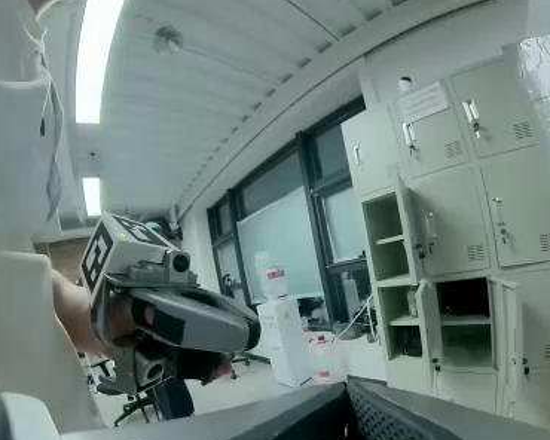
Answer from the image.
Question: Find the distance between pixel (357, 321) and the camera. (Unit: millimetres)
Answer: about 1817 millimetres

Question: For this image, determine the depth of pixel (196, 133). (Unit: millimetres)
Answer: about 2875 millimetres

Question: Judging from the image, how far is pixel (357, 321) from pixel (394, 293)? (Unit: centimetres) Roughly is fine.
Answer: about 95 centimetres

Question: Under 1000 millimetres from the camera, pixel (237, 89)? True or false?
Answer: false

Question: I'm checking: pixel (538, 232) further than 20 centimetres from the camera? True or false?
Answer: true

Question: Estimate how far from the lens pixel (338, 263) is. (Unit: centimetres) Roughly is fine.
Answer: about 215 centimetres

